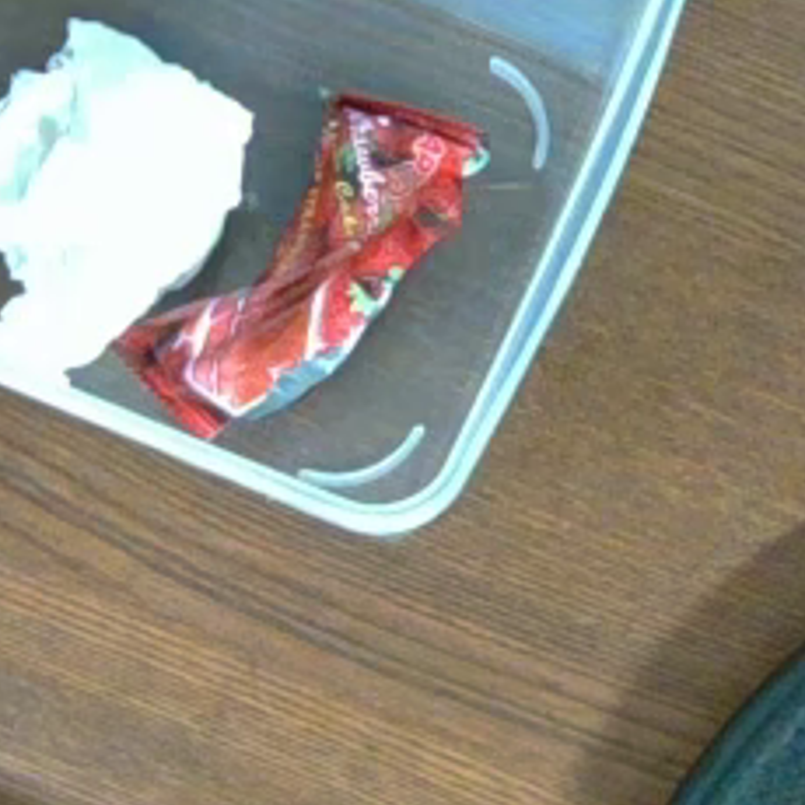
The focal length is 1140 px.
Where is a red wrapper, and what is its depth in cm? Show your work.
Pixel: (229, 355)
Edge pixels: (171, 415), (440, 120)
Apparent span = √((440 - 171)² + (415 - 120)²) = 399 px
Physical span ≈ 11.1 cm
Depth = focal length · physical span / apparent span = 1140 · 11.1 / 399 = 31.7 cm
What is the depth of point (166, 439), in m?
0.326
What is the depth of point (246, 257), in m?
0.336
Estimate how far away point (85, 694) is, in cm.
31.5
